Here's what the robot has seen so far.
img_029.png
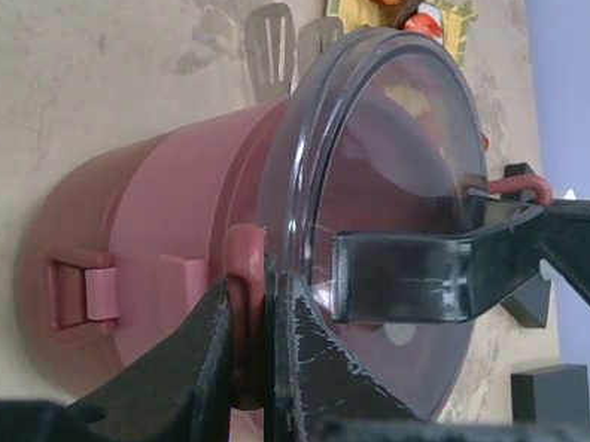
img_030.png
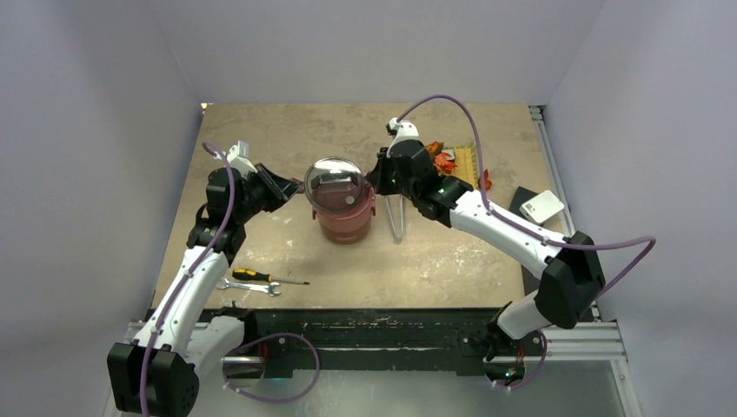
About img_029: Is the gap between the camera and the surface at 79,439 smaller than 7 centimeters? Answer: Yes
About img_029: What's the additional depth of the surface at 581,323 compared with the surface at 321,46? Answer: About 35.1 centimeters
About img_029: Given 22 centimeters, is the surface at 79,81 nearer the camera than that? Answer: No
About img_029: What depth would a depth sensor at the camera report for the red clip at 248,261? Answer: About 13.9 centimeters
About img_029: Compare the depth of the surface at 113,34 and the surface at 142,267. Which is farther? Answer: The surface at 113,34
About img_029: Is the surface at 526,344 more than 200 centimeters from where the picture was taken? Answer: No
